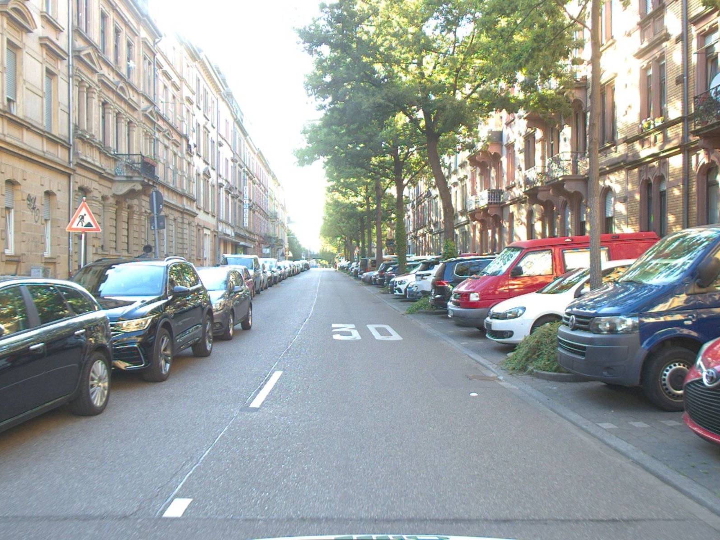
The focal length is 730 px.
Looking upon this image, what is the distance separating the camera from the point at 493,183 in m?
47.6

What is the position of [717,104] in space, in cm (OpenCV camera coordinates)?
(922, -406, 1876)

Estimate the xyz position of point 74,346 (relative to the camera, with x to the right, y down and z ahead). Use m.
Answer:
(-2.75, 0.70, 6.99)

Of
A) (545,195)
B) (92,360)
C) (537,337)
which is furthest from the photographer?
(545,195)

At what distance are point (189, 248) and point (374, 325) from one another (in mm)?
31070

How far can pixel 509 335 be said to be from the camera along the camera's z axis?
12.7 metres

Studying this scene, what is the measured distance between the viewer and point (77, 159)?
84.0 ft

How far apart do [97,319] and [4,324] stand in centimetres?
128

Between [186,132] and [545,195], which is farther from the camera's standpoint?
[186,132]

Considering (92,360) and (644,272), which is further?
(644,272)

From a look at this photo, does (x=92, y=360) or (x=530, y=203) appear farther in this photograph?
(x=530, y=203)

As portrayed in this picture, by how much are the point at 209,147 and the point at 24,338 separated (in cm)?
5198

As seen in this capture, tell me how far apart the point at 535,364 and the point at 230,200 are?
194ft

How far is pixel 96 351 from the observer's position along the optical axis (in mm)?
7845

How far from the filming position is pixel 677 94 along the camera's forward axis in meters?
22.5

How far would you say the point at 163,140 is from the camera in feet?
132

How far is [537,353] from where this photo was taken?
10.8 meters

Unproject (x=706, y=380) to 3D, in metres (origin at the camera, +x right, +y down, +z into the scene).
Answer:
(2.83, 0.86, 5.96)

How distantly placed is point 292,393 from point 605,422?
3.70 m

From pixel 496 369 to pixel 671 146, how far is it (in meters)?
14.6

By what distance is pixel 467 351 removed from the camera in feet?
43.6

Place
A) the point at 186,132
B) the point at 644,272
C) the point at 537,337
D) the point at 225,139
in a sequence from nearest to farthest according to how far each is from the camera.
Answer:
the point at 644,272 → the point at 537,337 → the point at 186,132 → the point at 225,139

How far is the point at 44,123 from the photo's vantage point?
23.1 m
